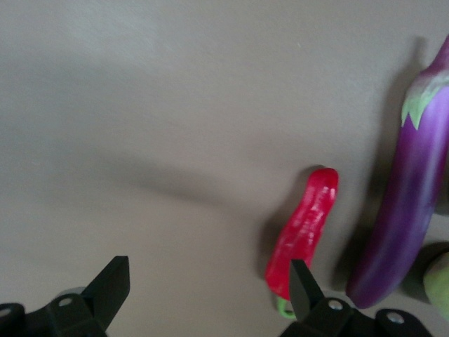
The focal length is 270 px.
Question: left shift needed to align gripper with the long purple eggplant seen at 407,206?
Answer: no

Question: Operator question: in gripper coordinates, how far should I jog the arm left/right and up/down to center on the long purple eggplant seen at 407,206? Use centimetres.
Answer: right by 16.4 cm / up by 2.6 cm

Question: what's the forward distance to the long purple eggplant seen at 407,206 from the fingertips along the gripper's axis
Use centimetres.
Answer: about 6.8 cm

